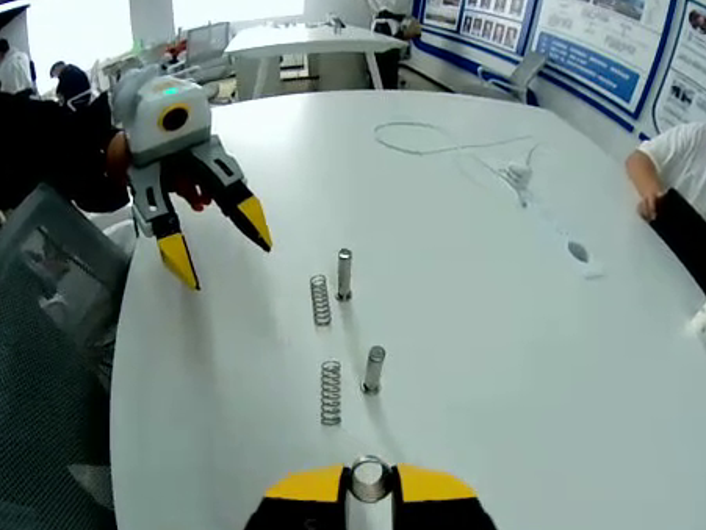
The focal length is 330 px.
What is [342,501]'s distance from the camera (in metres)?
0.071

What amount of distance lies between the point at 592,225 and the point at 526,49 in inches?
105.40

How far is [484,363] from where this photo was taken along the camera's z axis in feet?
0.910

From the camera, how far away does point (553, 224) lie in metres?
0.444

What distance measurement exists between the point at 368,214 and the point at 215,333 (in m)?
0.236

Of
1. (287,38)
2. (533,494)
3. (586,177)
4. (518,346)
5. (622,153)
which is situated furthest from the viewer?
(287,38)

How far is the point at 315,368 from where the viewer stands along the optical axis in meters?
0.270

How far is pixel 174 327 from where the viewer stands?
0.959 ft

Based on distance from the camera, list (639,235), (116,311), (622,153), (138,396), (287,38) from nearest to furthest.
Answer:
(138,396) → (116,311) → (639,235) → (622,153) → (287,38)

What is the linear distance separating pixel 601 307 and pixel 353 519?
1.240 feet

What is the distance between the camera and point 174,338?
0.930 ft

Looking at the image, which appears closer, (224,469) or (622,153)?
(224,469)

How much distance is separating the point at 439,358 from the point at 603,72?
97.66 inches

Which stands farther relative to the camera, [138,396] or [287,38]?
[287,38]

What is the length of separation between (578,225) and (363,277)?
0.381m

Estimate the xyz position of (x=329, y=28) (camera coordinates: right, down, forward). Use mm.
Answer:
(-244, -2171, 2443)

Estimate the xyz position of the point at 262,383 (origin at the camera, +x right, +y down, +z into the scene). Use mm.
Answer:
(-78, 98, 258)

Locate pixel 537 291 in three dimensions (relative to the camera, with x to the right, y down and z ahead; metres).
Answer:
(0.216, 0.026, 0.343)

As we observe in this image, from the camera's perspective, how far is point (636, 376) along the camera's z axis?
10.33 inches

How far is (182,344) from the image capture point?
0.918 ft

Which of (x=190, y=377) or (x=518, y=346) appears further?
(x=518, y=346)

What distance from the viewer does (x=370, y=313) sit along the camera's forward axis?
1.026 ft

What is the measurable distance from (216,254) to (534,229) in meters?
0.427
